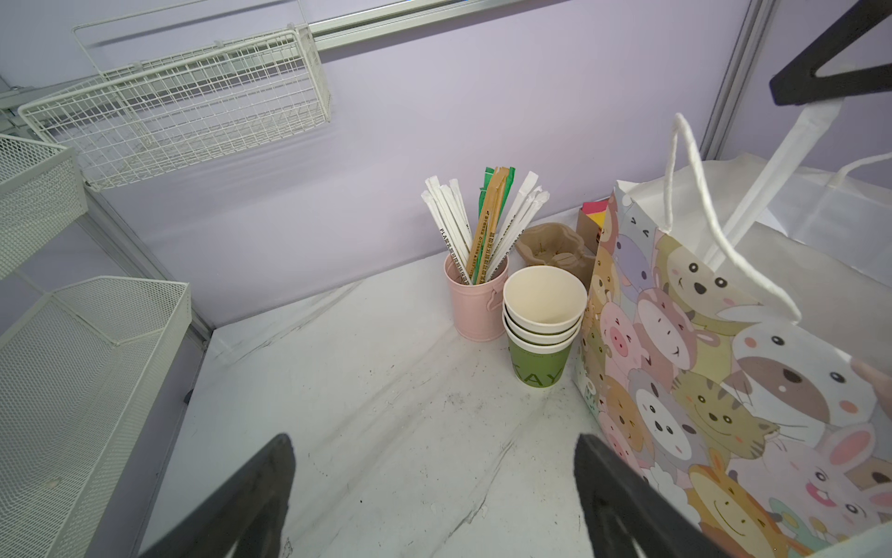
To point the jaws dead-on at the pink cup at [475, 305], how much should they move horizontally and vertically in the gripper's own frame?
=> right by 0.059 meters / down by 0.146 meters
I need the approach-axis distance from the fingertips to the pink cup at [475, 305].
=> 0.316 meters
